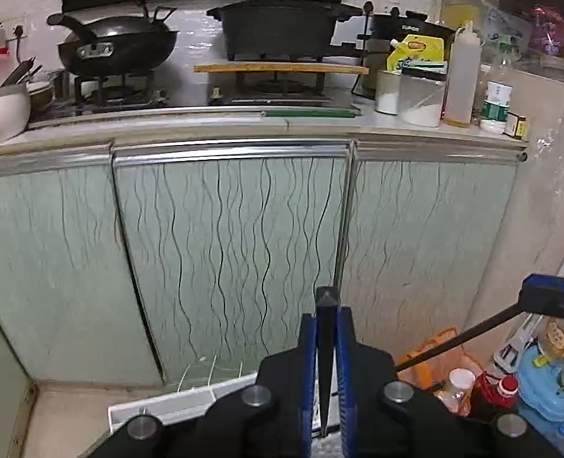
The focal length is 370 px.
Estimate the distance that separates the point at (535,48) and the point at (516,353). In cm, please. 78.6 cm
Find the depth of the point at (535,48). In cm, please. 66.3 cm
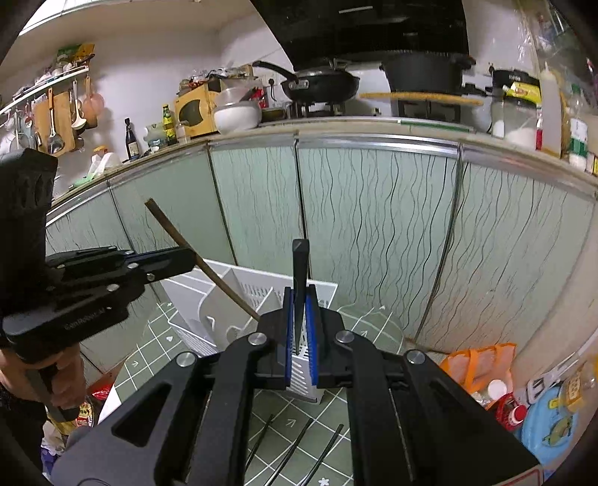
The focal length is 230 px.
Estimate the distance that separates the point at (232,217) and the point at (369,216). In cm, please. 61.2 cm
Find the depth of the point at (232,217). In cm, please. 97.9 cm
